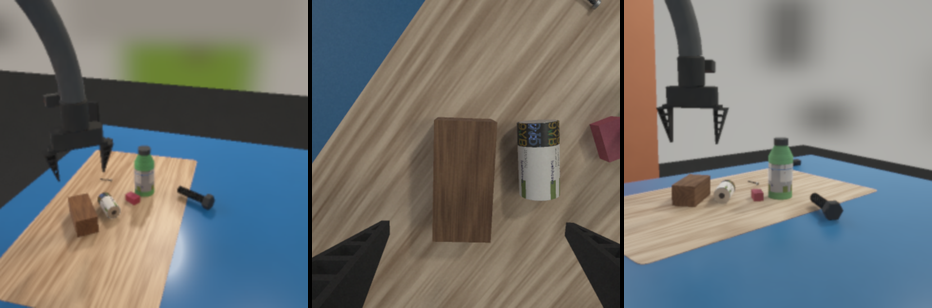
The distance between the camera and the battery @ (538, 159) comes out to 21.6 cm.
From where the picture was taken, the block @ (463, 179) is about 21.0 cm away.
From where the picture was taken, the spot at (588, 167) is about 25.2 cm away.
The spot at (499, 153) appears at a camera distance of 24.8 cm.
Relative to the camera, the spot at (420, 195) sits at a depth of 25.3 cm.
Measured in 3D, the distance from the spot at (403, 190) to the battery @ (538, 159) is 11.9 cm.
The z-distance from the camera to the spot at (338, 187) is 24.9 cm.
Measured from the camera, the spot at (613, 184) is 25.6 cm away.
